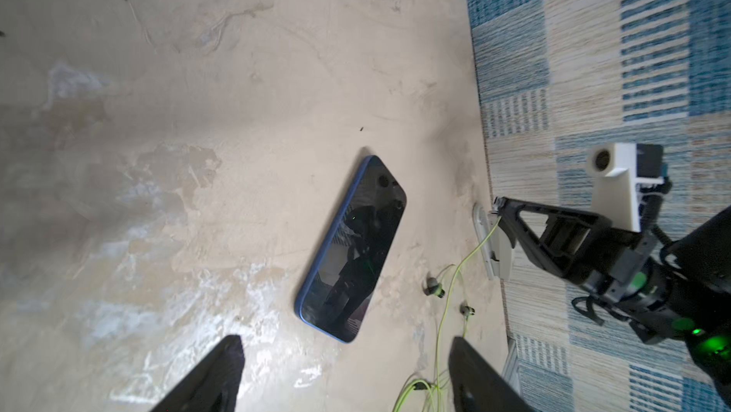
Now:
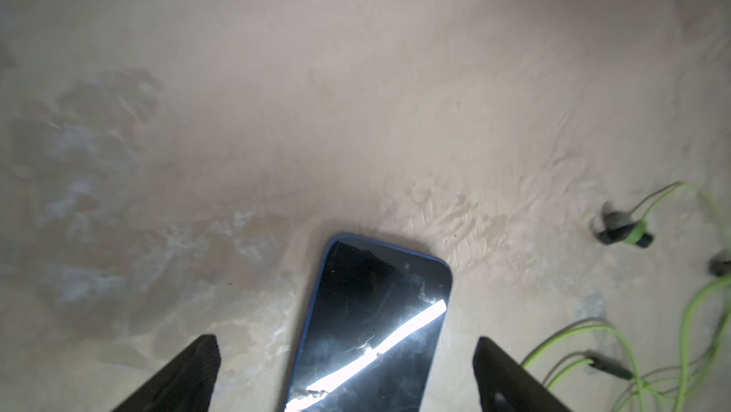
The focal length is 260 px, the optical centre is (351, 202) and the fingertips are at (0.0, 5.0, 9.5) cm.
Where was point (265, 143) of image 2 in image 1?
[279, 216]
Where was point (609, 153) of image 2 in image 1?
[431, 246]
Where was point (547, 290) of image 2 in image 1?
[403, 322]
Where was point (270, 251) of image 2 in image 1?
[269, 293]
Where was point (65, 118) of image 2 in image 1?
[140, 172]
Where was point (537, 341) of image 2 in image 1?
[397, 353]
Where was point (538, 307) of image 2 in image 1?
[398, 332]
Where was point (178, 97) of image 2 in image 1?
[230, 174]
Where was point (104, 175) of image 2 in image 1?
[161, 224]
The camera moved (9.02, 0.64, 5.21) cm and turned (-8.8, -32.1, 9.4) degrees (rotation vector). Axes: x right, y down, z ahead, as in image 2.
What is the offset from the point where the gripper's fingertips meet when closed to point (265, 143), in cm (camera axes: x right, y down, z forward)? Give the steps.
Match in image 1: (279, 216)
Lens distortion: small
Corrected for the turn = (279, 216) rotated by (8.8, 32.1, -9.4) degrees = (428, 174)
Disparity in x = 428 - 265 = 163 px
Pixels from centre = 428 - 351 = 77 px
Depth = (focal length * move right - pixels from centre * move ahead) / disparity = (260 * 9.02 - 77 * 5.21) / 163 = (2345.2 - 401.17) / 163 = 1944.03 / 163 = 11.9 cm
Right of the camera = (x - centre x) * depth / focal length = (265 - 351) * 11.9 / 260 = -3.9 cm
Down from the camera = (y - centre y) * depth / focal length = (143 - 202) * 11.9 / 260 = -2.7 cm
Offset = (right, down, depth) - fingertips = (-3.9, -2.7, 11.9) - (0.0, 5.0, 9.5) = (-3.9, -7.7, 2.4) cm
Between the fingers? no
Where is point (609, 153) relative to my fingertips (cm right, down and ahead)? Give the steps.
Match in image 1: (431, 246)
Lens distortion: small
Corrected for the turn = (431, 246) rotated by (8.8, 32.1, -9.4) degrees = (655, 180)
Disparity in x = 655 - 609 = 46 px
Pixels from centre = 655 - 351 = 304 px
Depth = (focal length * move right - pixels from centre * move ahead) / disparity = (260 * 9.02 - 304 * 5.21) / 46 = (2345.2 - 1583.84) / 46 = 761.36 / 46 = 16.6 cm
Right of the camera ≈ 16.6 cm
Down from the camera ≈ -3.0 cm
Offset = (right, down, depth) - fingertips = (16.6, -3.0, 16.6) - (0.0, 5.0, 9.5) = (16.6, -8.0, 7.1) cm
Between the fingers? no
